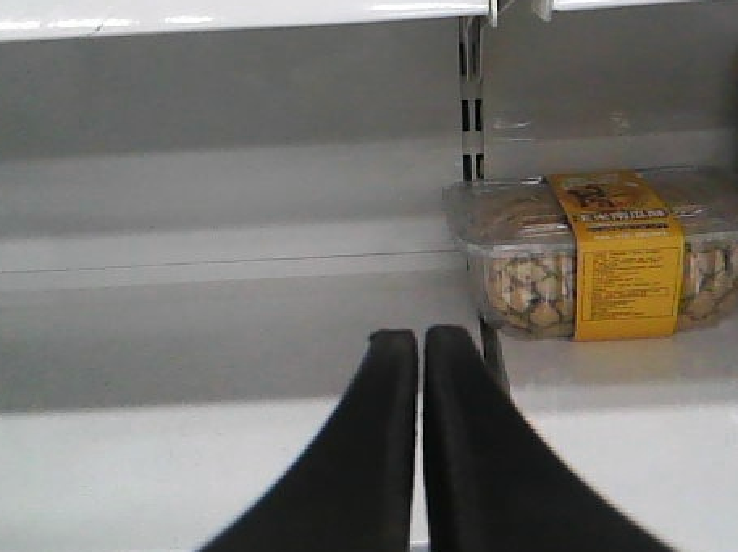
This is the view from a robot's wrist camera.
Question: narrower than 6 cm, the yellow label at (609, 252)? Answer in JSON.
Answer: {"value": false}

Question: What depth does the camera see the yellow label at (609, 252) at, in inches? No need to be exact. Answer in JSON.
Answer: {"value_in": 22}

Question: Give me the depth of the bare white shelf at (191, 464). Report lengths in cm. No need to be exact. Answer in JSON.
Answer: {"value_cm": 49}

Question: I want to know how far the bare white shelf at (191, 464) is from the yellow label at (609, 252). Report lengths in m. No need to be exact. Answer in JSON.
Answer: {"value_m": 0.30}

